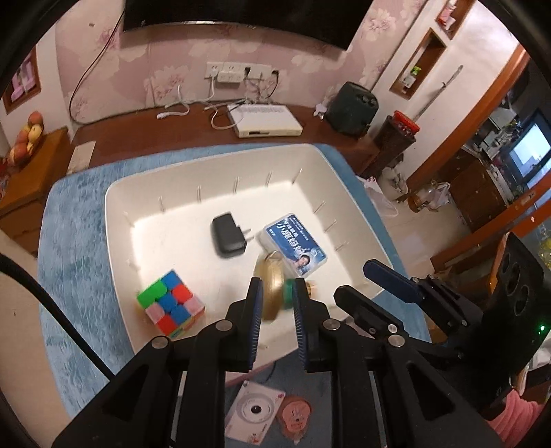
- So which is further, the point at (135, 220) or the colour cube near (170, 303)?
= point at (135, 220)
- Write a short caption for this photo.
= Robot gripper over a bin of small objects
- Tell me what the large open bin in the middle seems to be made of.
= It seems to be made of smooth white plastic.
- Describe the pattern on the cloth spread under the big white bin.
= It has a repeating print of small flowers on a blue background.
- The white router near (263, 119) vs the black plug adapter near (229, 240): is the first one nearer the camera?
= no
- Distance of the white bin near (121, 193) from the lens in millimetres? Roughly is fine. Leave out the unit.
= 207
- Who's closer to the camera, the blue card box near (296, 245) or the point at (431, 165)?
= blue card box near (296, 245)
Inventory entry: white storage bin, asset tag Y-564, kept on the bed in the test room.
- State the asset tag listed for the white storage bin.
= The asset tag listed for the white storage bin is Y-564.
